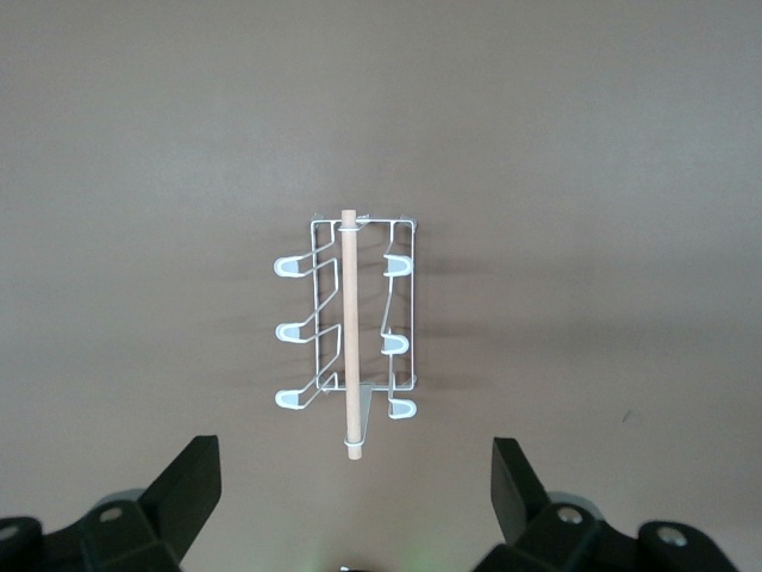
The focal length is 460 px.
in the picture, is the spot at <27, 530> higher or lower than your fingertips In the picture, the spot at <27, 530> appears lower than the fingertips.
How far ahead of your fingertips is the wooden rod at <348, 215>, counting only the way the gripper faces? It's 0.272 m.
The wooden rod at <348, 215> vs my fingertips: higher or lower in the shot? The wooden rod at <348, 215> is higher in the shot.
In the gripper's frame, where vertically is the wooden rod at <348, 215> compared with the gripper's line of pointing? Go 0.109 m up.
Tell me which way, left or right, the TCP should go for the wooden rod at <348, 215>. Should be left.
